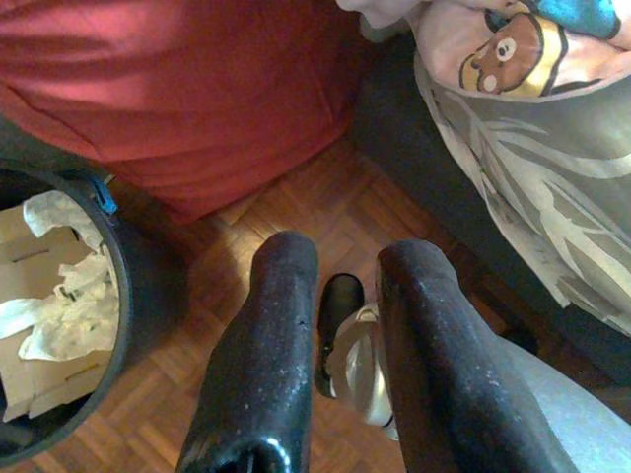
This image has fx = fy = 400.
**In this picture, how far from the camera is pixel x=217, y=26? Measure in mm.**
That's 303 mm.

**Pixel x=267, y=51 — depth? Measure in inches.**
Somewhere near 14.4 in.

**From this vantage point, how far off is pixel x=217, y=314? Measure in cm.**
Approximately 64.1 cm.

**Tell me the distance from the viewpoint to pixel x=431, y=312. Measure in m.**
0.069 m from the camera.

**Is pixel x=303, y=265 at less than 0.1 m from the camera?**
Yes.

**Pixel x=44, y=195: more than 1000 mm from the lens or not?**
No.

